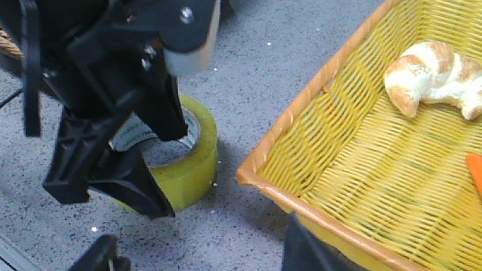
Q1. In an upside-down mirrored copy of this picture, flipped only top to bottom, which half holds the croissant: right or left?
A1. Right.

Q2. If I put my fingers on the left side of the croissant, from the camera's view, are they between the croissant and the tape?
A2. Yes.

